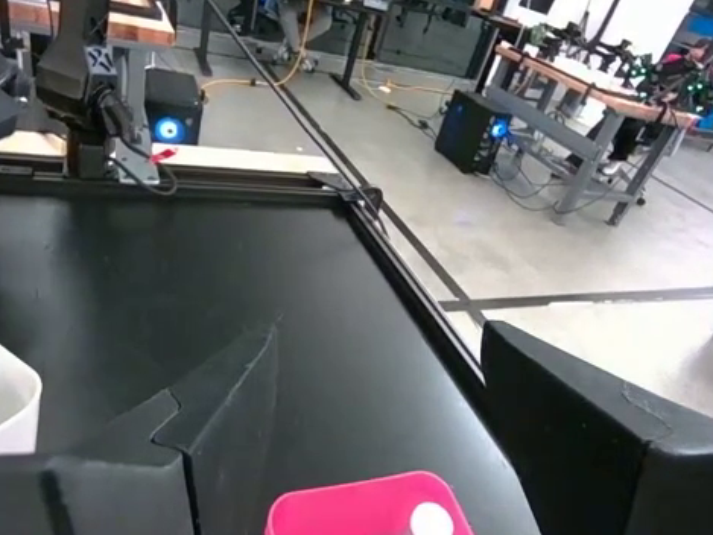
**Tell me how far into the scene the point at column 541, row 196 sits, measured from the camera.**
About 3.34 m from the camera.

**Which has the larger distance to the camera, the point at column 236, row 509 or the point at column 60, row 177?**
My answer is the point at column 60, row 177.

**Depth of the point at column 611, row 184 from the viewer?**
3.46 m, roughly.

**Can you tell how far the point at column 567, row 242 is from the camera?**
The camera is 2.89 m from the point at column 567, row 242.

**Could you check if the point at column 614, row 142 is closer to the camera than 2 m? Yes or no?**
no

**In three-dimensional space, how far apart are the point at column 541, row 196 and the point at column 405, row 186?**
Estimated: 1.03 m.

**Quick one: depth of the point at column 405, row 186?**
2.96 m, roughly.

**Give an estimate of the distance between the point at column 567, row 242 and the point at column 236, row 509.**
Looks like 3.08 m.

